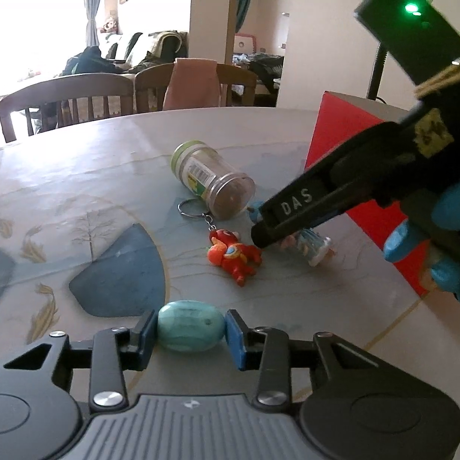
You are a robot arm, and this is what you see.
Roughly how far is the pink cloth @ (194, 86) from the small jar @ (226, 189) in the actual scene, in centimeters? 78.5
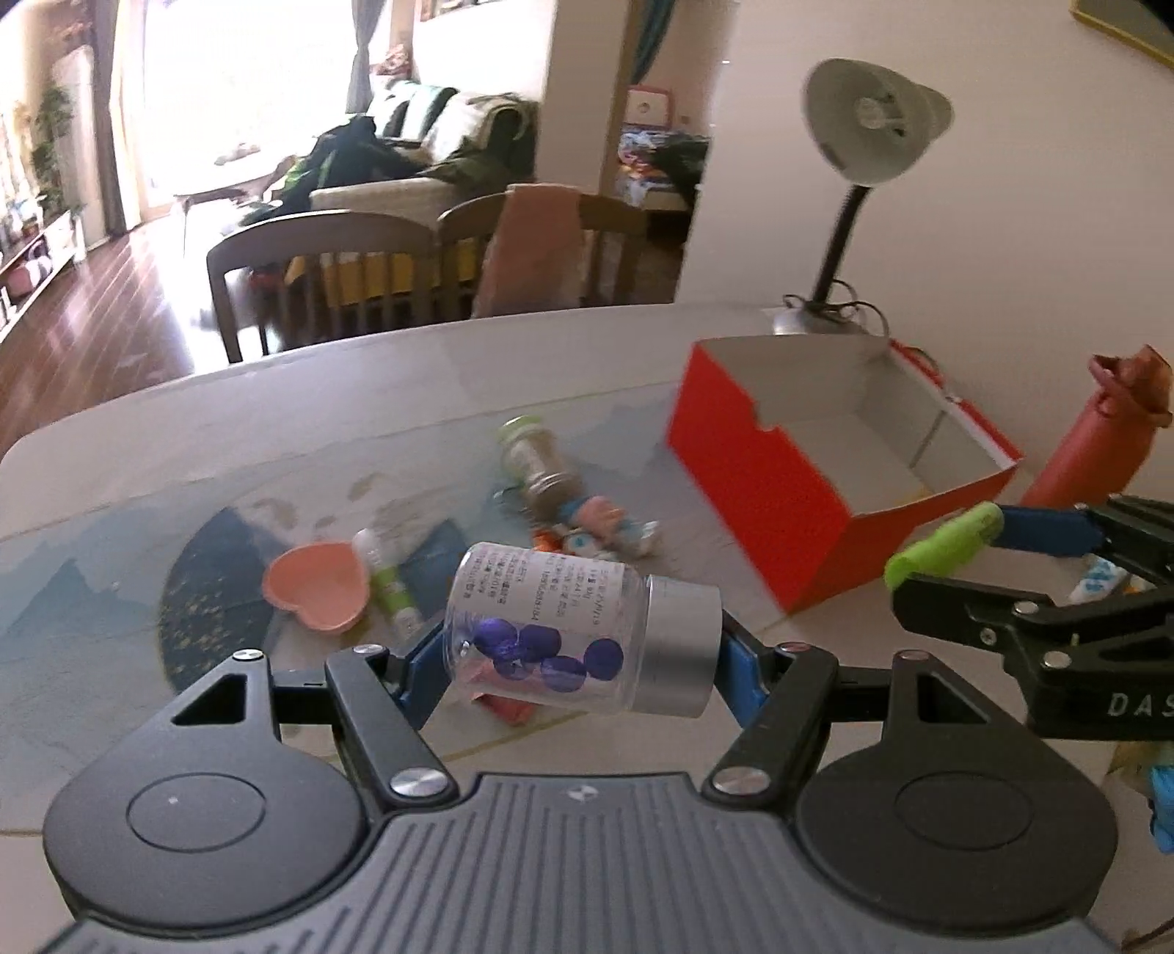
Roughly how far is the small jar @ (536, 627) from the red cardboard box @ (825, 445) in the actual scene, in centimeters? 50.8
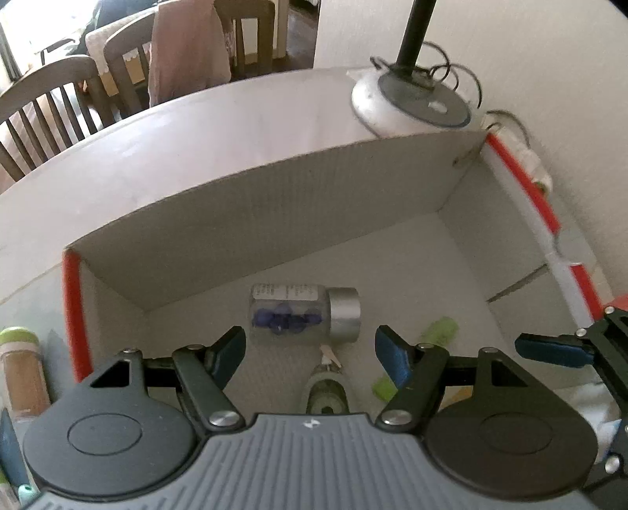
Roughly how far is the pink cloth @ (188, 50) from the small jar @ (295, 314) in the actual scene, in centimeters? 72.7
